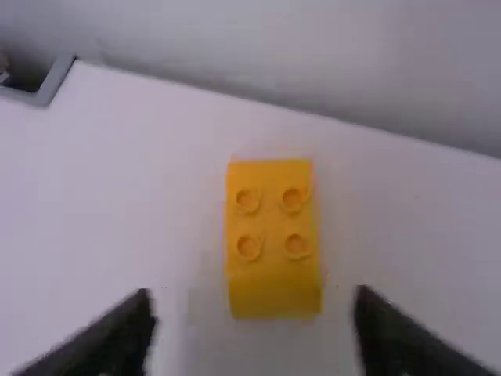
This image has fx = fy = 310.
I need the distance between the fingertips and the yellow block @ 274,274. 0.5 inches
